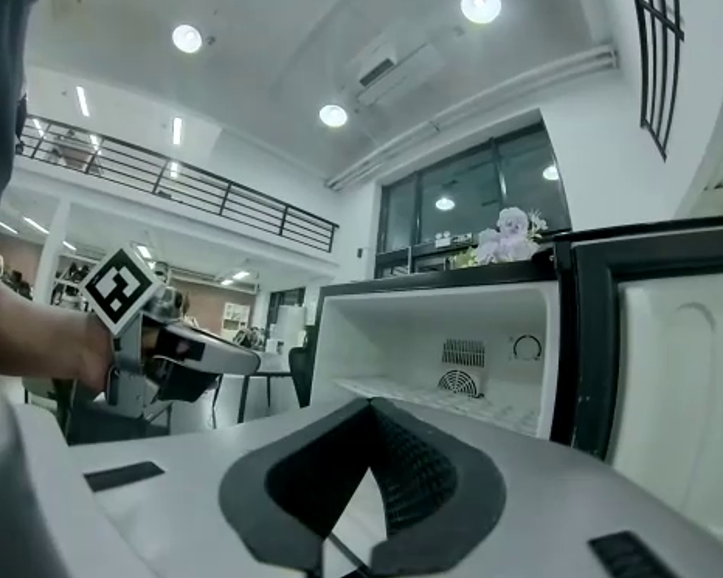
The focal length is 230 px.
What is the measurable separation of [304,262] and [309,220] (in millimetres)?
1048

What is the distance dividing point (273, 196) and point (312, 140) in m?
1.484

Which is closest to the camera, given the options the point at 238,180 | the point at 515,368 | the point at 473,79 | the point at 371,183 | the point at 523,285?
the point at 523,285

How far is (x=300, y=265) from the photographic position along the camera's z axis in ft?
15.762

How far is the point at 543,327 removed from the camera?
32.1 cm

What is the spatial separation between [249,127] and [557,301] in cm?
575.7

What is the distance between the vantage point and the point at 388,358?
0.540 metres

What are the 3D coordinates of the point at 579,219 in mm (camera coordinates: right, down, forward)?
(2554, -821, 2068)

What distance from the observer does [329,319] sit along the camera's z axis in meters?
0.457

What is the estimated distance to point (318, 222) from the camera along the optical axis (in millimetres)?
5399

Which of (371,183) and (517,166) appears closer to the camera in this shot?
(517,166)

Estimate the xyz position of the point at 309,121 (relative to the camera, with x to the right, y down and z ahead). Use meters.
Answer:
(-1.072, -3.370, 4.083)

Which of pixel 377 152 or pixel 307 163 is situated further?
pixel 307 163

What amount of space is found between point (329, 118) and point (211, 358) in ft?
16.123

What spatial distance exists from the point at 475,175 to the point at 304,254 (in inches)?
143.53

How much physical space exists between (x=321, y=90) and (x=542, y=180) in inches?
154.37

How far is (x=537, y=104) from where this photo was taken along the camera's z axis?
2.464 metres

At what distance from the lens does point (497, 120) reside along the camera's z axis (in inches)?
117.35

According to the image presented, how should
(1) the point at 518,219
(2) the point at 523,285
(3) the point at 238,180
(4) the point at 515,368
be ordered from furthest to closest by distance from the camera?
(3) the point at 238,180 → (4) the point at 515,368 → (1) the point at 518,219 → (2) the point at 523,285

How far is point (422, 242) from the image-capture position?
4204mm

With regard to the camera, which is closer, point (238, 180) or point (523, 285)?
point (523, 285)

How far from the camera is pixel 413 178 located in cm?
463.4

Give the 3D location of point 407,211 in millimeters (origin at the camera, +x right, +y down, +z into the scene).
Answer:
(933, -1595, 4605)
